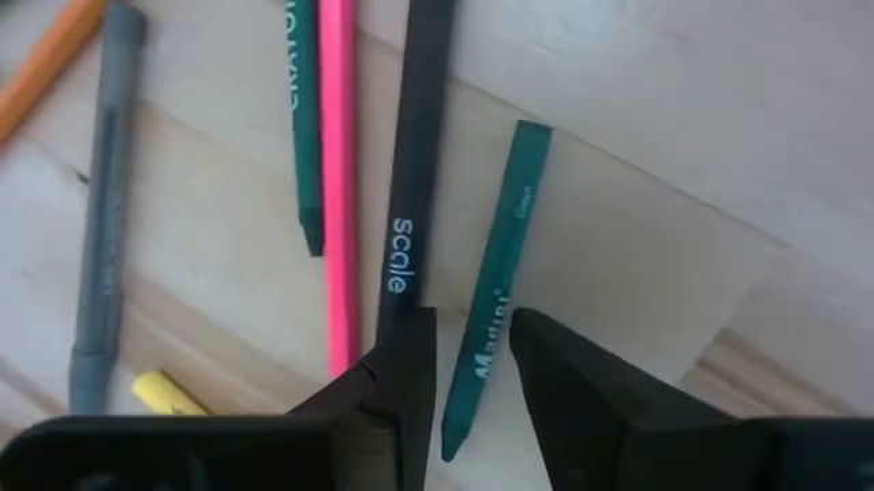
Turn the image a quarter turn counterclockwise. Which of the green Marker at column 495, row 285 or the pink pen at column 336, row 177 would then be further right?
the green Marker
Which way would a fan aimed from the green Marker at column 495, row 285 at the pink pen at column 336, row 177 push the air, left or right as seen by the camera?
left
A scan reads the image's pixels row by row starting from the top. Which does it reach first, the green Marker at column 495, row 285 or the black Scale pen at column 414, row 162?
the black Scale pen
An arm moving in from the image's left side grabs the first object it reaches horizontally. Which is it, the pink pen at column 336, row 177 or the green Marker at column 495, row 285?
the pink pen
